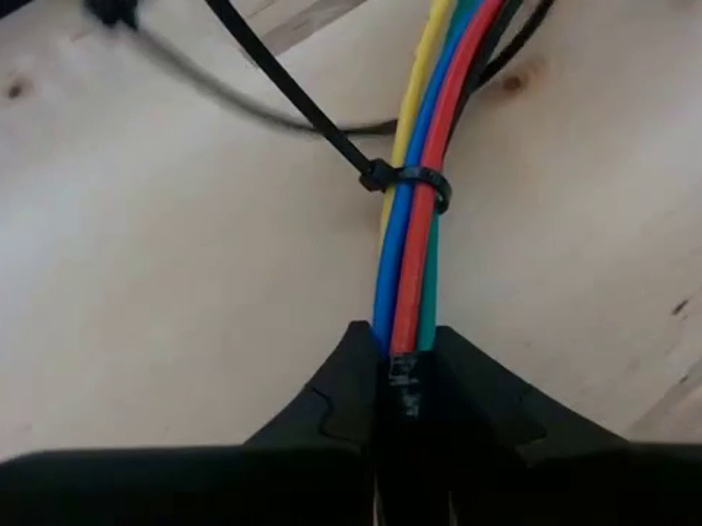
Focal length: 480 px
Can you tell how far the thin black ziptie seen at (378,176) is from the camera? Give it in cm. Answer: ~10.6 centimetres
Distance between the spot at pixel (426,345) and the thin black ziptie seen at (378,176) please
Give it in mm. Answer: ~39 millimetres
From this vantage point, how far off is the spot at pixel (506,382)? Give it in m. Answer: ~0.075 metres
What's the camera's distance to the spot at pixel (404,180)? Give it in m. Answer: ~0.102 metres
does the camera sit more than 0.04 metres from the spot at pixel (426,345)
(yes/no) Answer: Yes
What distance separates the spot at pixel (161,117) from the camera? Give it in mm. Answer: ~150 millimetres
